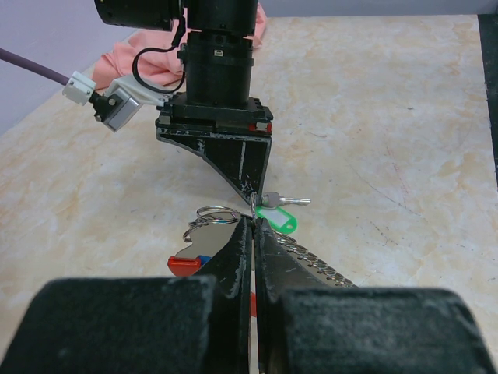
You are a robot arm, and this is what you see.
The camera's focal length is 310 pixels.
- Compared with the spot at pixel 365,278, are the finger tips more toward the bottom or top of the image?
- Top
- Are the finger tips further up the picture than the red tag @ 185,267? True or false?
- True
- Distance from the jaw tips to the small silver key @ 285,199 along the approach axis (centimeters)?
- 11.7 centimeters
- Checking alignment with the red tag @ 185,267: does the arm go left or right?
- Left
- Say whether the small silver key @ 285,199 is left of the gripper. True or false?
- False
